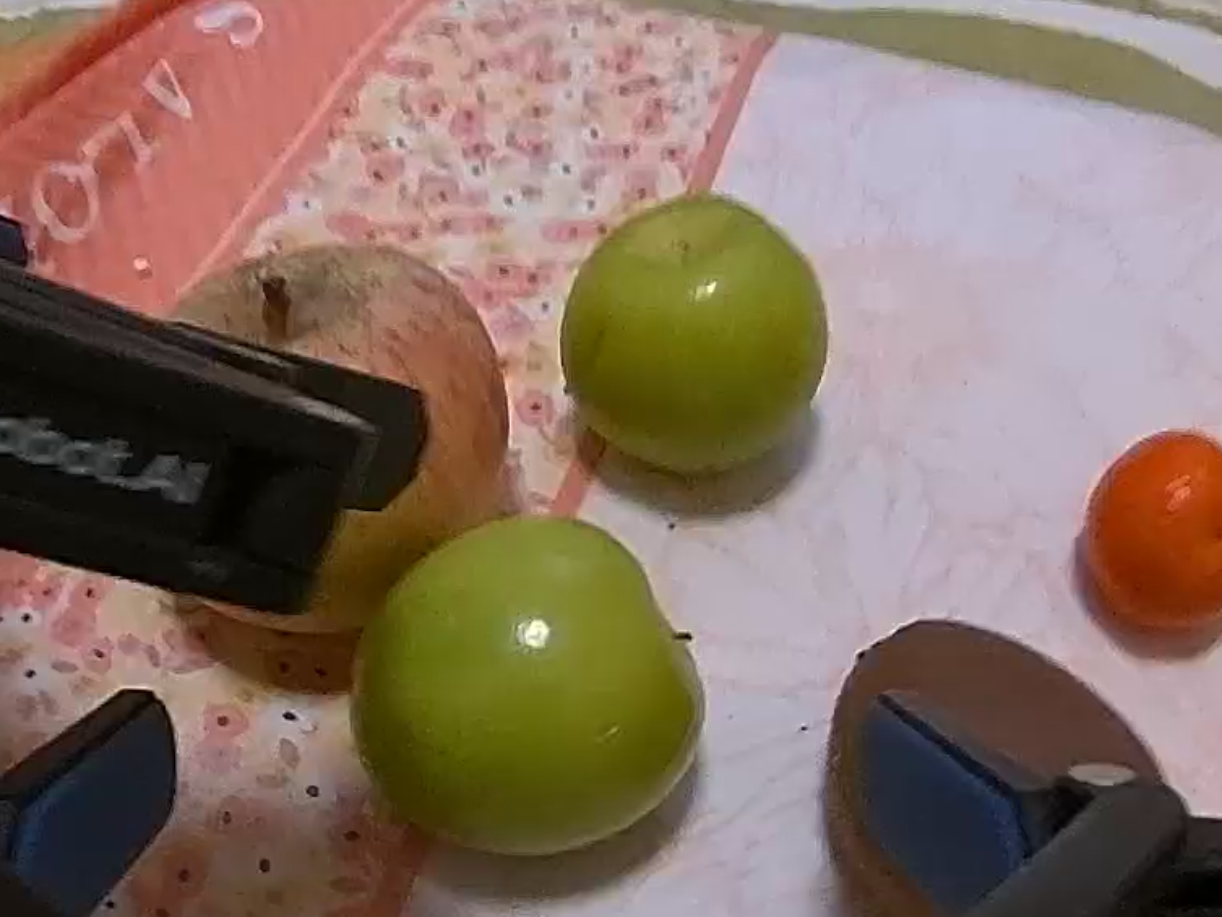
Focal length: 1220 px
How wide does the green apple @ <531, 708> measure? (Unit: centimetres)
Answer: 5.2 centimetres.
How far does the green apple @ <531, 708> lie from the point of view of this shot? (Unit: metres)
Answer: 0.175 metres.
